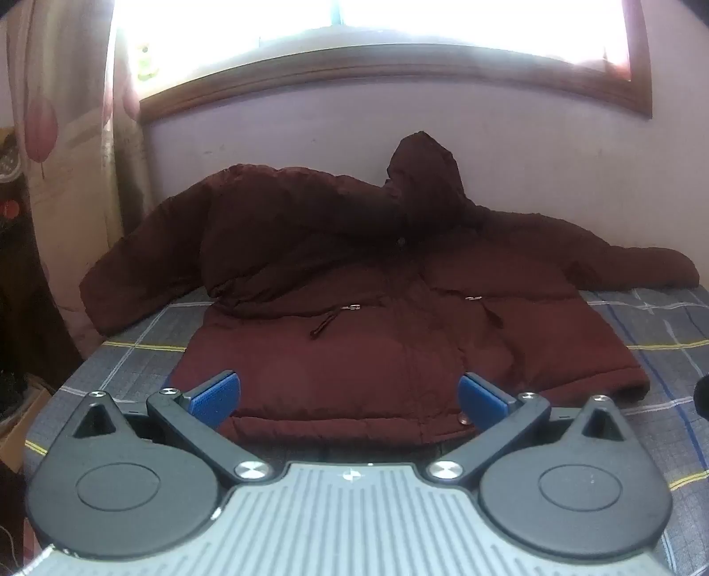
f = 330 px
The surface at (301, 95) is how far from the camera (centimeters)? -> About 52.9 cm.
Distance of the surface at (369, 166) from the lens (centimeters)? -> About 58.8 cm.
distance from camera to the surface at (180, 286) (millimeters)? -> About 525 mm.
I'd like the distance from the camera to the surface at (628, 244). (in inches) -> About 22.0 in.
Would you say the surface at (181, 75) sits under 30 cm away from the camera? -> Nope.
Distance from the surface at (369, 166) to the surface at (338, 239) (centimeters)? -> About 21.1 cm.
